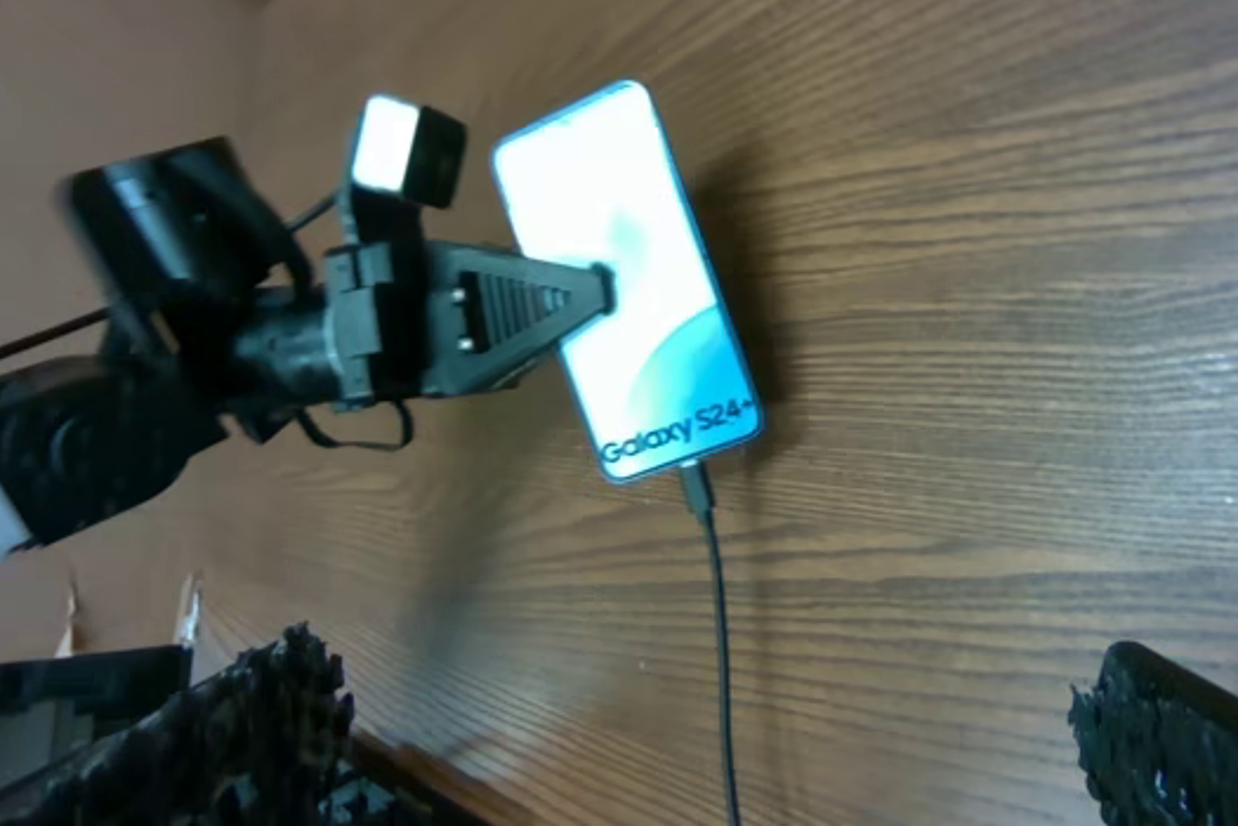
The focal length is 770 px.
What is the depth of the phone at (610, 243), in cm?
32.4
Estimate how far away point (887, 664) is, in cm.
30.4
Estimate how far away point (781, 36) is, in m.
0.372
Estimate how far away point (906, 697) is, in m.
0.297
